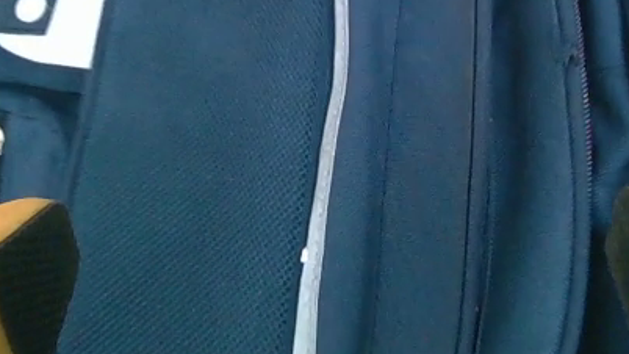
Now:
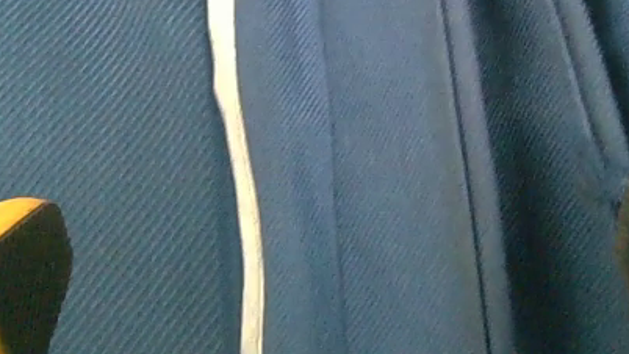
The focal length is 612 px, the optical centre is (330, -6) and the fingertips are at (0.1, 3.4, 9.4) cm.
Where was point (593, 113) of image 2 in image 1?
[561, 13]
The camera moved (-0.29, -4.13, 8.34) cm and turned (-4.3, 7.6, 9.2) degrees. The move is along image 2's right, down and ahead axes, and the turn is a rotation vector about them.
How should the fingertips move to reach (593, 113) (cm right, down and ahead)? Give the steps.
Same point in image 1: (561, 13)
Lens distortion: small
Without the rotation = (561, 13) rotated by (4.3, -7.6, -9.2) degrees = (469, -62)
Shift in y = -62 − 113 = -175 px
Pixels from centre = -62 − (-6) = -56 px
Depth = (focal length × move down − pixels from centre × move ahead) ÷ shift = (612 × (-4.13) − (-56) × 8.34) ÷ (-175) = (-2527.56 − (-467.04)) ÷ (-175) = -2060.52 ÷ (-175) = 11.8 cm
Right of the camera = (x − centre x) × depth ÷ focal length = (593 − 330) × 11.8 ÷ 612 = 5.1 cm
Down from the camera = (y − centre y) × depth ÷ focal length = (113 − (-6)) × 11.8 ÷ 612 = 2.3 cm
Offset = (right, down, depth) − fingertips = (5.1, 2.3, 11.8) − (0.1, 3.4, 9.4) = (5.0, -1.1, 2.4) cm
Is that point where the fingertips would close? no
